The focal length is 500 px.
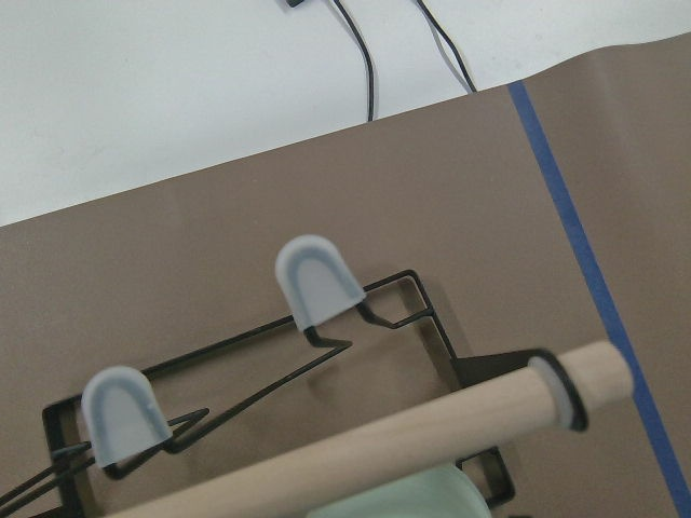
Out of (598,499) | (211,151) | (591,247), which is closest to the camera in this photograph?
(598,499)

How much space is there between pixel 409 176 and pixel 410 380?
12.5 cm

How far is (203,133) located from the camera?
44.7 centimetres

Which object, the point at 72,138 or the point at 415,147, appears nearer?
the point at 415,147

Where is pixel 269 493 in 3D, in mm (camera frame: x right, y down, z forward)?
(-17, 52, 111)

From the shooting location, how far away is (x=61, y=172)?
1.470ft

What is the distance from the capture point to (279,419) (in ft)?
0.942

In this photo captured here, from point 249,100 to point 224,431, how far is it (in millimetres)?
293

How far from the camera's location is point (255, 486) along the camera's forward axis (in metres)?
0.112

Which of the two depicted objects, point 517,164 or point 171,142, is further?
point 171,142

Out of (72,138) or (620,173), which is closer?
(620,173)

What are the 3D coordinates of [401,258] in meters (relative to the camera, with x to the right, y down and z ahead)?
(0.034, -0.002, 0.305)

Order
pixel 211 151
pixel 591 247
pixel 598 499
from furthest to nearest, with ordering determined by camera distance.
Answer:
pixel 211 151
pixel 591 247
pixel 598 499

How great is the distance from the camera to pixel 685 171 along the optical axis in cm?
30.4

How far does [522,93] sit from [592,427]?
0.678ft

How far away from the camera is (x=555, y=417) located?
0.111 m

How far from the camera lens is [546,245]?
0.301 meters

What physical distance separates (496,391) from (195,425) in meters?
0.223

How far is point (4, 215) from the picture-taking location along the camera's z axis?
442 mm

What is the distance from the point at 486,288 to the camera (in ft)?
0.976

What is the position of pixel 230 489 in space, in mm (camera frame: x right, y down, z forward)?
(-26, 51, 113)

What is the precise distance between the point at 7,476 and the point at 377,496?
25.7 cm

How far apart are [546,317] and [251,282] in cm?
17.7
